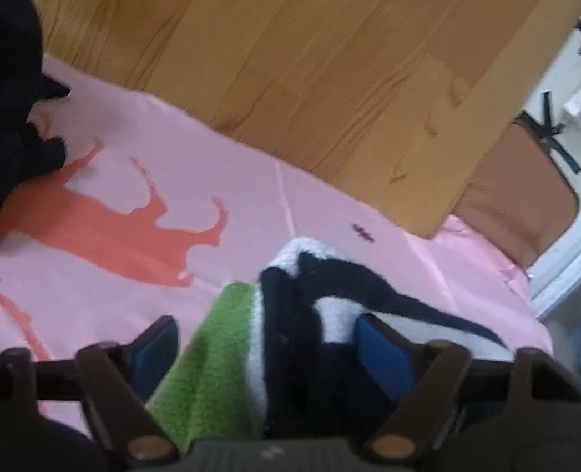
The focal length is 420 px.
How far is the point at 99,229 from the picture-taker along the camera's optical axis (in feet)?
0.747

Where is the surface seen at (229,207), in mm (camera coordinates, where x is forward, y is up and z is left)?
(338, 23, 50)

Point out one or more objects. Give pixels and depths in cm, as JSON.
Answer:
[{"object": "pink sheet", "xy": [95, 235], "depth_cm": 22.2}]

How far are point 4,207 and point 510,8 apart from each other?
565 mm

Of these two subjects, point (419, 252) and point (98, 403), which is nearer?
point (98, 403)

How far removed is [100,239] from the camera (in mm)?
223

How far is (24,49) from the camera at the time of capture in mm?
203

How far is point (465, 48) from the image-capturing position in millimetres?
446

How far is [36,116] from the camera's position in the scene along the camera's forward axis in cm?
26.3

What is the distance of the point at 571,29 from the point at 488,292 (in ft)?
1.362

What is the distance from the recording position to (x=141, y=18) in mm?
371

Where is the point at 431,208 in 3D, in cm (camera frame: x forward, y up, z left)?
(58.1, 3.9, -20.6)

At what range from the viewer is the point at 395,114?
1.612 ft

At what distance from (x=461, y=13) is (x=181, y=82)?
0.342m

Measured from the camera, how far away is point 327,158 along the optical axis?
51.7 centimetres

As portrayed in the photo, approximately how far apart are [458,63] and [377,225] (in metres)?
0.234

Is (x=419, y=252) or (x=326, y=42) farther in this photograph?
(x=419, y=252)
